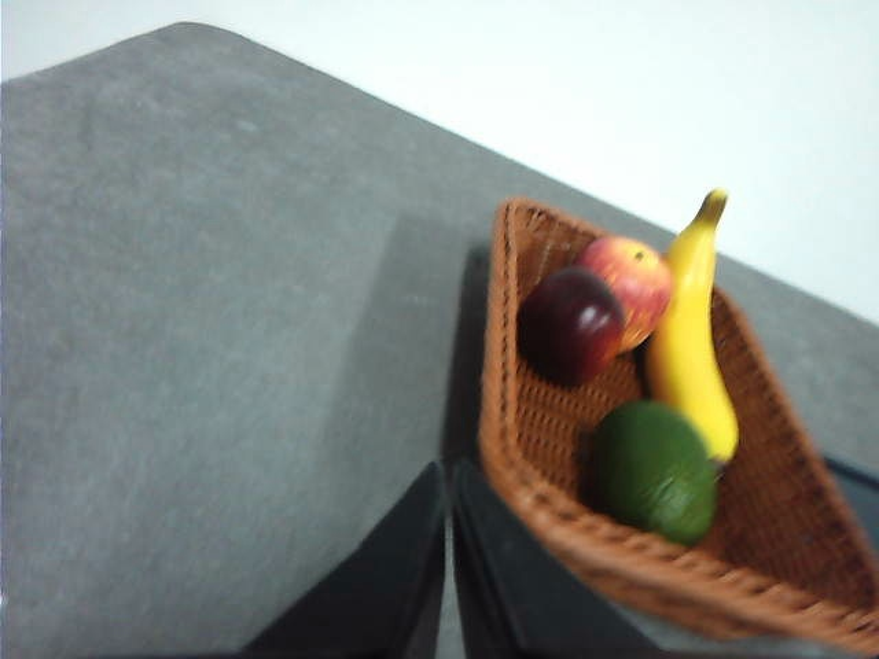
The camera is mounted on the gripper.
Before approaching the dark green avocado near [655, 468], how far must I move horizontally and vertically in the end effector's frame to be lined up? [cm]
To center the dark green avocado near [655, 468] on the tool axis, the gripper moves 9.0 cm to the right and 8.4 cm down.
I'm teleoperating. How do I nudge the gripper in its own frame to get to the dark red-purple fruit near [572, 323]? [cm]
Move the gripper 6.8 cm to the right, 4.8 cm down and 22.5 cm forward.
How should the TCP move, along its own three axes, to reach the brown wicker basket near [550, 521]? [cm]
Measured from the fingertips in gripper coordinates, the brown wicker basket near [550, 521] lies 3.5 cm to the right, 7.3 cm down and 8.3 cm forward.
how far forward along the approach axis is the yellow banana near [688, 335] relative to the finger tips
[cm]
Close to 27.5 cm.
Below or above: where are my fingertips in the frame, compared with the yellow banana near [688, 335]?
In the frame, the fingertips are below the yellow banana near [688, 335].
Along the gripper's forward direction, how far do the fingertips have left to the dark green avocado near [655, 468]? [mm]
Close to 134 mm.
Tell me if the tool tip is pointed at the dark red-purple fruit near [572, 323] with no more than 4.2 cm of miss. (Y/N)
N
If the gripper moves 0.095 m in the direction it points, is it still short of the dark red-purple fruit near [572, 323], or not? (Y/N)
Y
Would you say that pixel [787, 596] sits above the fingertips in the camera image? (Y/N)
N.
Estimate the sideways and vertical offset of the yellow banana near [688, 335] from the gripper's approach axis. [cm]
The in-plane displacement from the gripper axis to the yellow banana near [688, 335] amounts to 15.4 cm to the right and 7.5 cm down.
